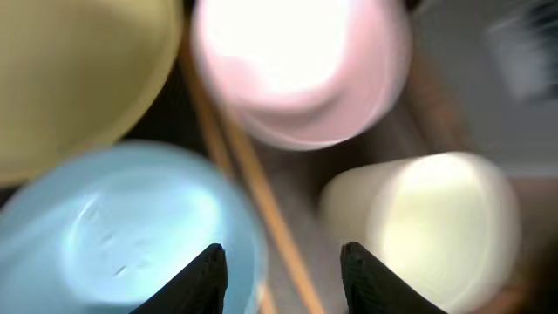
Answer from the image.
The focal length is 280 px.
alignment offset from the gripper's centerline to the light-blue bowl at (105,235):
10.2 cm to the left, 4.1 cm down
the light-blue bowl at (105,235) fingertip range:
12.3 cm
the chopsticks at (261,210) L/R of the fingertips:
Left
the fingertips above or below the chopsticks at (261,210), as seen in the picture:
Below
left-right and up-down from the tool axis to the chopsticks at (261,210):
1.3 cm to the left, 4.7 cm down
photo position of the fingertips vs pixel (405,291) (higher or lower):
Higher
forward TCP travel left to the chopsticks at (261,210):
8.9 cm
